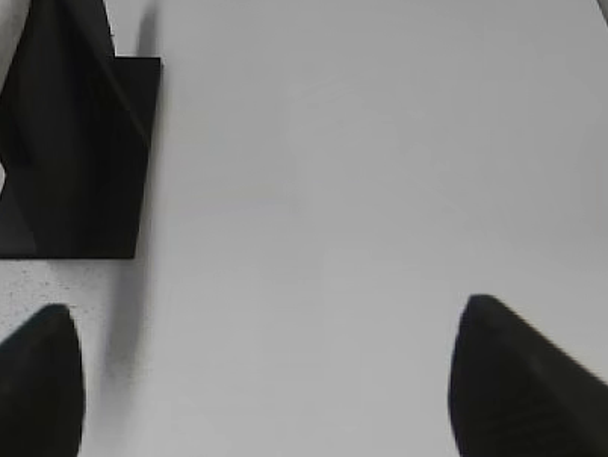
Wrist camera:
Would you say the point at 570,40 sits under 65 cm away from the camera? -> Yes.
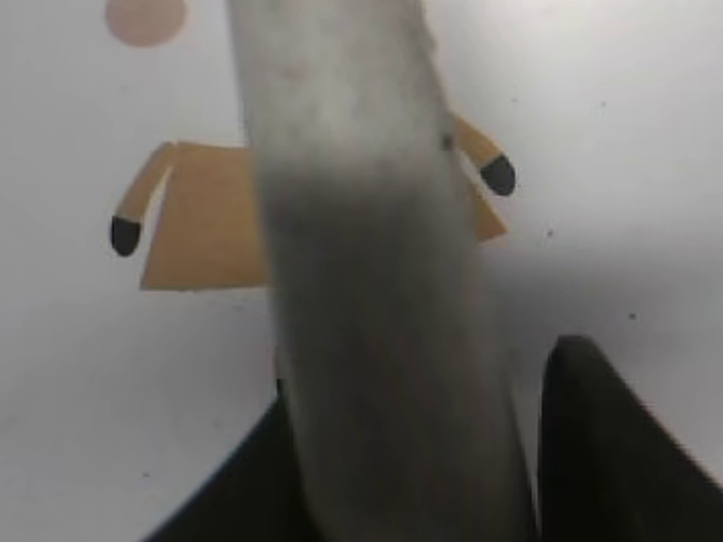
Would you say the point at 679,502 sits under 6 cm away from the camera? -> No.
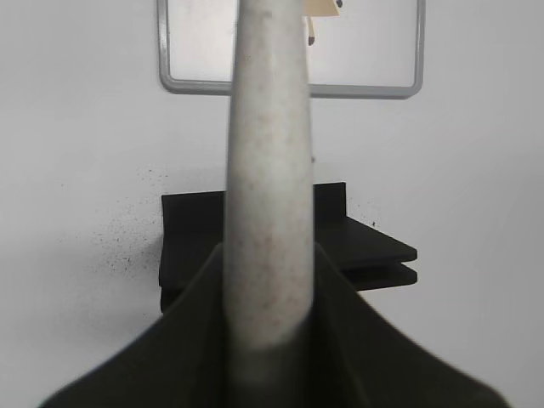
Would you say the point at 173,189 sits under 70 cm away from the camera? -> Yes.
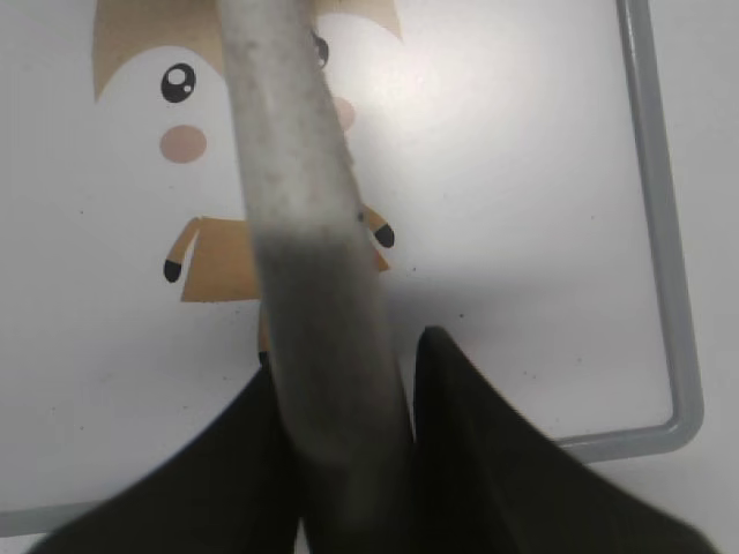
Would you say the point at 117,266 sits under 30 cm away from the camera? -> Yes.
